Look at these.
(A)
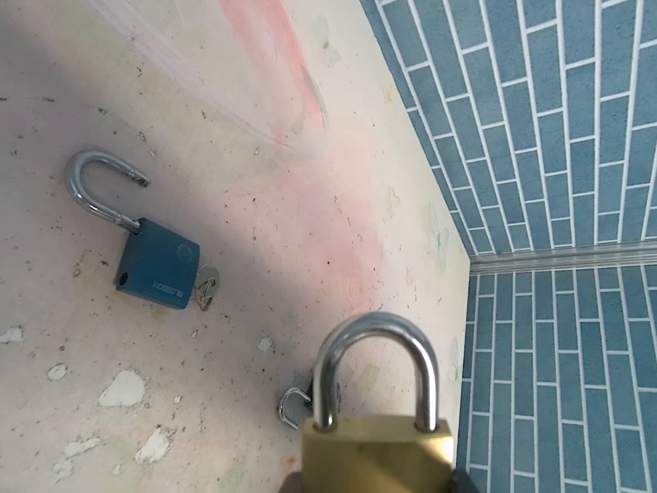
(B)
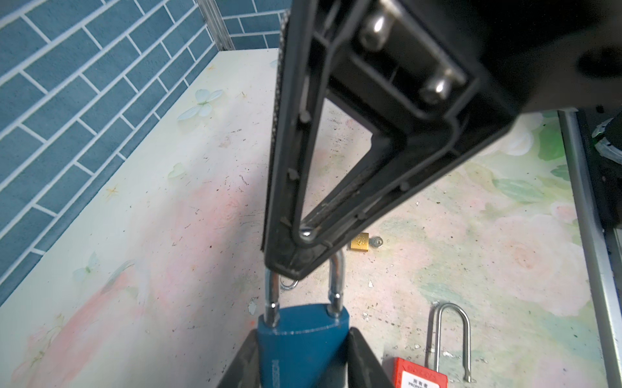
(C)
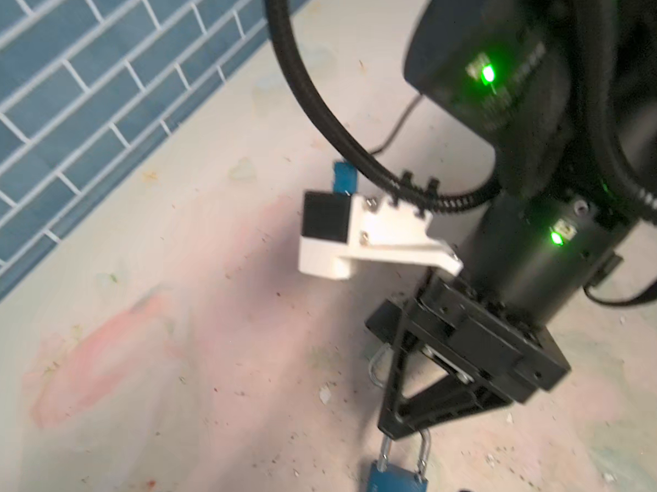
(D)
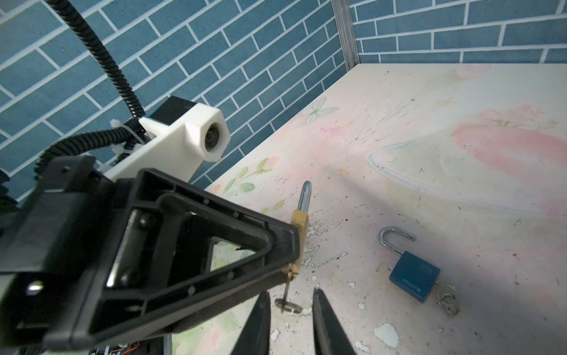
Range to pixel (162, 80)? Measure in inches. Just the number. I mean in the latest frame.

18.2

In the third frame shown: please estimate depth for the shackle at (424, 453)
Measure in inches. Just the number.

9.6

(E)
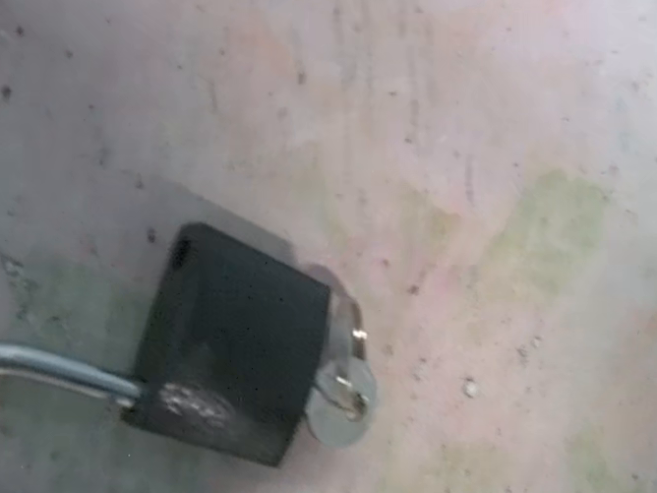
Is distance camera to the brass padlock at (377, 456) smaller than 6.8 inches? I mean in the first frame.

Yes

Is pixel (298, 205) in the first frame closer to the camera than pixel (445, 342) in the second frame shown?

No

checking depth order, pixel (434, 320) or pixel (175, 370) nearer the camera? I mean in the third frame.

pixel (434, 320)

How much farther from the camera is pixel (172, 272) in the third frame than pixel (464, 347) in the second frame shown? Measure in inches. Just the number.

8.1

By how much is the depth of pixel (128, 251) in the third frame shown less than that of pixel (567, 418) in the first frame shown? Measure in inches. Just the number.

7.9

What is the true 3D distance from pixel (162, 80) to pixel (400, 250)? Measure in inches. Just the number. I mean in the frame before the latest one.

22.3

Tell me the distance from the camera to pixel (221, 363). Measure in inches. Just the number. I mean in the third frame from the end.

12.9

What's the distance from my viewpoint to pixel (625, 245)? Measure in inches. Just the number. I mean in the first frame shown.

28.0

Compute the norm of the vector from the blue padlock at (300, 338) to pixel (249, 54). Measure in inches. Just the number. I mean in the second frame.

25.9

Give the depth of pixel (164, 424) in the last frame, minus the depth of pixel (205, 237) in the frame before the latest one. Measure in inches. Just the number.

-1.5

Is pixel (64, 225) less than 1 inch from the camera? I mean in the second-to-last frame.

No

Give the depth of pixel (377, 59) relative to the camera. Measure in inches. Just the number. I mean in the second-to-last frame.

24.0

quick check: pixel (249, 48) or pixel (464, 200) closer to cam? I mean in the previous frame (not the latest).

pixel (464, 200)

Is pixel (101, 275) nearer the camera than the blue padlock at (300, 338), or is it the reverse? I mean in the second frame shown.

blue padlock at (300, 338)

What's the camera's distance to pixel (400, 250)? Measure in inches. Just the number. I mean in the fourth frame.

9.5

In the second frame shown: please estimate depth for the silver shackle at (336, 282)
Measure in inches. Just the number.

3.5

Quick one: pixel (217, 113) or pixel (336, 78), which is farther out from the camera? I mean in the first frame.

pixel (336, 78)

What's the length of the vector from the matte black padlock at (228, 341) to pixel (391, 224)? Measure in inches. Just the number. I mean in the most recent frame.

2.0

